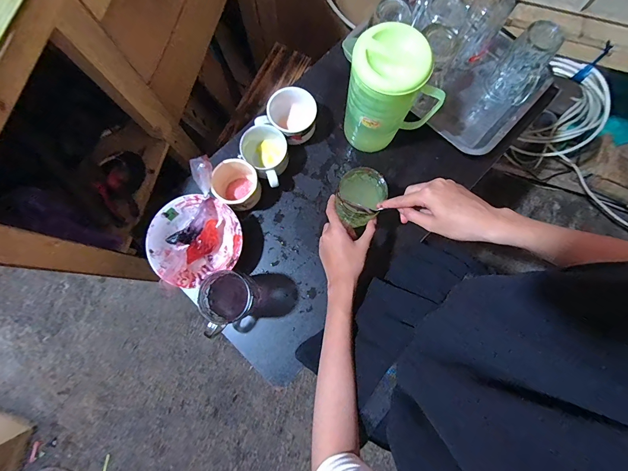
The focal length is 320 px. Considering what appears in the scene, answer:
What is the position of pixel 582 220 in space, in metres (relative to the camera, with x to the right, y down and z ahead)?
(1.122, -0.062, 1.354)

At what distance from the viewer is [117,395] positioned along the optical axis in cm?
122.3

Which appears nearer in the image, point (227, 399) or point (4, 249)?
point (4, 249)

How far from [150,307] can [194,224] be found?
2.903ft

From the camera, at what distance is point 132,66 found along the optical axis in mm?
522

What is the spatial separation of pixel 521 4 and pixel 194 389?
59.18 inches

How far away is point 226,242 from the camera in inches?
22.90

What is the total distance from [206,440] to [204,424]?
0.187 ft

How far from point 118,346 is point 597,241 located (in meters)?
1.452

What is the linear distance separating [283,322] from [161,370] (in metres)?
0.920

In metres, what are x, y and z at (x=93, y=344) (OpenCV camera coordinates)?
(-0.847, 0.420, 1.244)

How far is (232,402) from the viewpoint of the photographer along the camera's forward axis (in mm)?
1205

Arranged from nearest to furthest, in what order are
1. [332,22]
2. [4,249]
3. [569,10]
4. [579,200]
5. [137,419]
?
1. [4,249]
2. [569,10]
3. [332,22]
4. [137,419]
5. [579,200]

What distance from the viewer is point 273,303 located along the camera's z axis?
1.868 ft

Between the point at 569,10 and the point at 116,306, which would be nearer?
the point at 569,10

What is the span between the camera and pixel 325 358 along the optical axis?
0.410 metres

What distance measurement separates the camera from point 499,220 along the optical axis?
0.364m

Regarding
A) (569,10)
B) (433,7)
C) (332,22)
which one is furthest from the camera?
(332,22)

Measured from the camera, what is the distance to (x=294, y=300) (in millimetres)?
573

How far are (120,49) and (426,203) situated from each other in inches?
19.75

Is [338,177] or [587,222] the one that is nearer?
[338,177]

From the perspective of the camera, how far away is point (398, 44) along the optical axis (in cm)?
43.9

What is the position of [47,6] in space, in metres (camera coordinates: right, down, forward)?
(-0.304, -0.261, 0.369)
